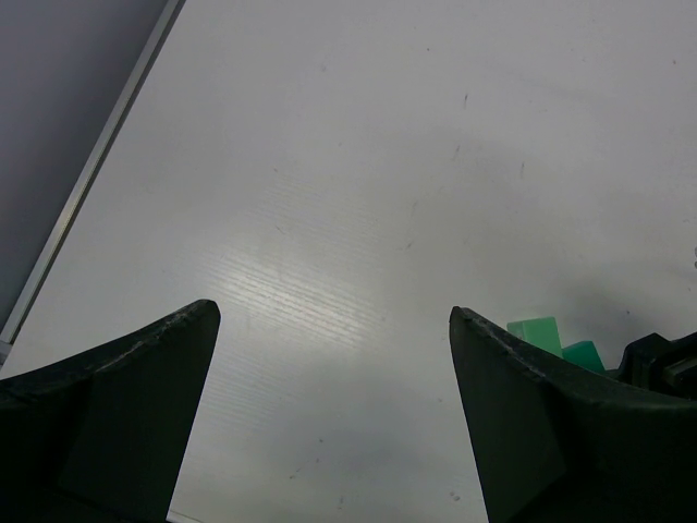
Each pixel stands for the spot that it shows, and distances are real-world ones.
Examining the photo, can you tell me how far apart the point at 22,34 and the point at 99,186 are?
12.4cm

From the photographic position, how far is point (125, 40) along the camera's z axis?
1.391 feet

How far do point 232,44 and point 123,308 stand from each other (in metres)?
0.270

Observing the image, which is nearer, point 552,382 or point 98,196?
point 552,382

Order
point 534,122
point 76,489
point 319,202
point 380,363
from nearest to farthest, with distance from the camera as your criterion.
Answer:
1. point 76,489
2. point 380,363
3. point 319,202
4. point 534,122

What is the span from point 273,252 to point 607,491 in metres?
0.333

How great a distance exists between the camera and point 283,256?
376mm

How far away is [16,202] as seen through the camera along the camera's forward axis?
0.369 m

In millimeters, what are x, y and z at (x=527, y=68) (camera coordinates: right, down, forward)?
(179, -198, 424)

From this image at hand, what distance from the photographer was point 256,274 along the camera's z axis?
37.2cm

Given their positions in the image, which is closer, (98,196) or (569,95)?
(98,196)

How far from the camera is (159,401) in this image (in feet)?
0.350

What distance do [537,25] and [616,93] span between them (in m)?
0.106

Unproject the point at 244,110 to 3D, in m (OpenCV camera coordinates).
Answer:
(-0.098, -0.146, 0.401)

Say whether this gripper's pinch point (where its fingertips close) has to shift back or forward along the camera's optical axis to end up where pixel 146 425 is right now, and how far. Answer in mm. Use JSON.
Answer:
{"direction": "back", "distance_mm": 50}

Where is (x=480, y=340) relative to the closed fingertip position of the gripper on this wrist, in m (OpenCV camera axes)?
(0.041, 0.003, -0.036)

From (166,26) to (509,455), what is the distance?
0.485m

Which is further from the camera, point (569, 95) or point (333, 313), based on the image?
point (569, 95)

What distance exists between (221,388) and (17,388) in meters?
0.296

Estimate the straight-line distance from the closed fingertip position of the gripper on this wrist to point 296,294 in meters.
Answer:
0.224

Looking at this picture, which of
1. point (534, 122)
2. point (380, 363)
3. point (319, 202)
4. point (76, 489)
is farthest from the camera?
point (534, 122)

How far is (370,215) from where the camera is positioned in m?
0.387

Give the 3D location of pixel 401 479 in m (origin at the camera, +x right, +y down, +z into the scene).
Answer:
(0.043, 0.174, 0.346)

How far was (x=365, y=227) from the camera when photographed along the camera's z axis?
1.262ft

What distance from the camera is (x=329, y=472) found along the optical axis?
34.4 cm

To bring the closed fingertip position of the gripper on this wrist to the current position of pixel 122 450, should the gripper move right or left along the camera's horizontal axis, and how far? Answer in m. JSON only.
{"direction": "left", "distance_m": 0.042}

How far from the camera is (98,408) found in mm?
81
